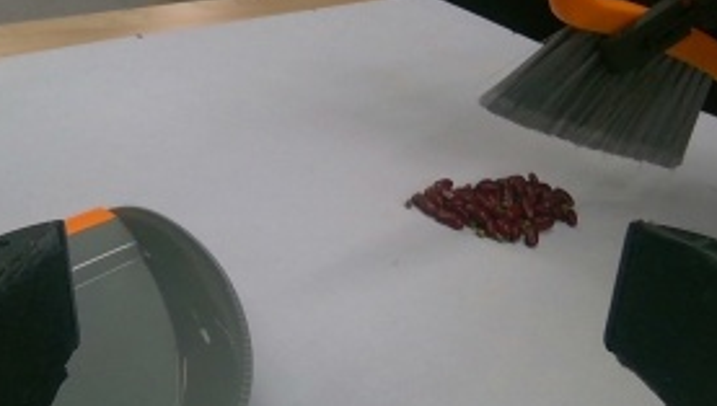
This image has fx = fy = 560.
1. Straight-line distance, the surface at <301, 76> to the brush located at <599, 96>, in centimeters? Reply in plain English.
Between the surface at <301, 76> and the brush located at <599, 96>, the distance is 20.9 cm.
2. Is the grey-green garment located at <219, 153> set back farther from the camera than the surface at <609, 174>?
I can't spot any grey-green garment.
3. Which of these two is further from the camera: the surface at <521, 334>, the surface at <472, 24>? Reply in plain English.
Between the surface at <472, 24> and the surface at <521, 334>, the one that lies farther from the camera is the surface at <472, 24>.
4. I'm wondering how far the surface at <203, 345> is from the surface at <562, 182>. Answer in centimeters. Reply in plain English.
Measured in 3D, the distance from the surface at <562, 182> to the surface at <203, 345> is 28.2 cm.
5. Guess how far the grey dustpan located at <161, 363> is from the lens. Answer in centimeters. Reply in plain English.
Seen from the camera, the grey dustpan located at <161, 363> lies at a depth of 19.9 cm.
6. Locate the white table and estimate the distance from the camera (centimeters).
<278, 117>, 37.7 cm
